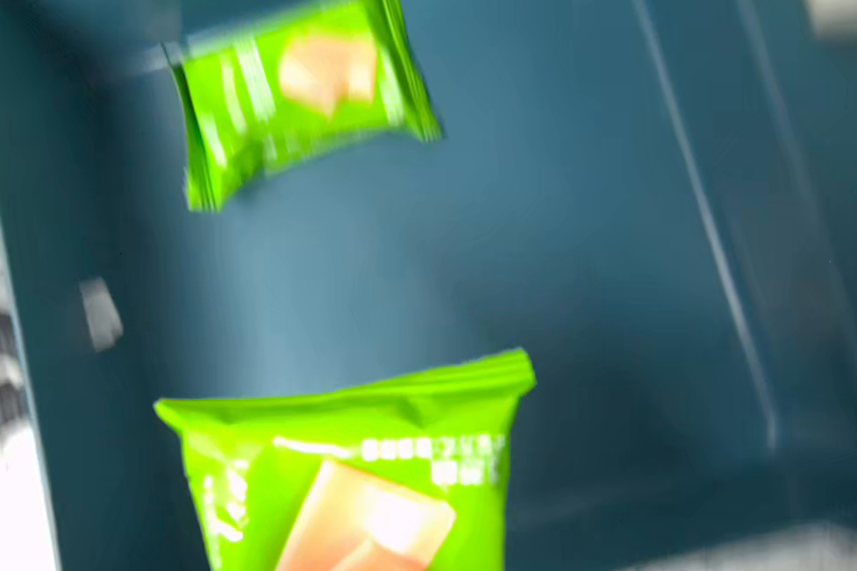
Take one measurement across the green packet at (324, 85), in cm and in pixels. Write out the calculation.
Real span ≈ 7.9 cm
Edge pixels: (186, 130), (411, 57)
Apparent span = √((411 - 186)² + (130 - 57)²) = 237 px
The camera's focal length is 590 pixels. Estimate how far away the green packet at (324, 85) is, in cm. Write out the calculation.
Distance from the camera = focal length × real span / apparent span = 590 × 7.9 / 237 = 19.7 cm
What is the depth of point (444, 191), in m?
0.20
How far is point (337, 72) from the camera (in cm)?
19.4
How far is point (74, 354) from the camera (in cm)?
16.0
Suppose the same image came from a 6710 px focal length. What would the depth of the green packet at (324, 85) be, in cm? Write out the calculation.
Distance from the camera = focal length × real span / apparent span = 6710 × 7.9 / 237 = 223.7 cm
